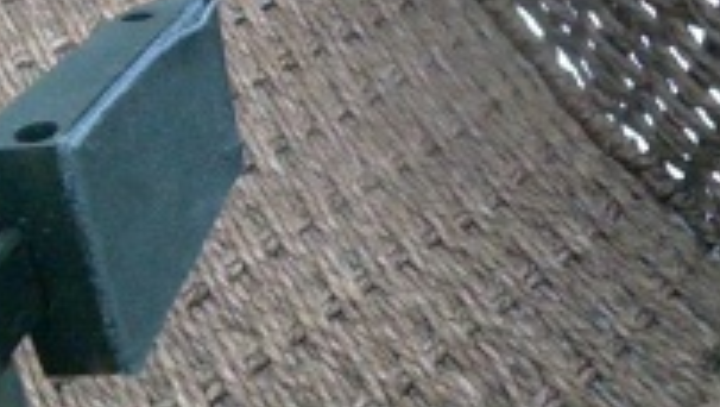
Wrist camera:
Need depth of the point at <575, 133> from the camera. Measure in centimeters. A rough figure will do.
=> Somewhere near 24 centimeters.
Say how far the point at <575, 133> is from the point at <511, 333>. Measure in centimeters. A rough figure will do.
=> Approximately 7 centimeters.
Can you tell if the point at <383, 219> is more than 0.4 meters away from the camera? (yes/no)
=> No.
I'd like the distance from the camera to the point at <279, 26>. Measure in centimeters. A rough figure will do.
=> Depth: 26 centimeters.
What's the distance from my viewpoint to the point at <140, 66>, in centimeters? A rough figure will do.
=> Estimated at 9 centimeters.
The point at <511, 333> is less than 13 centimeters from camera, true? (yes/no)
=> No.
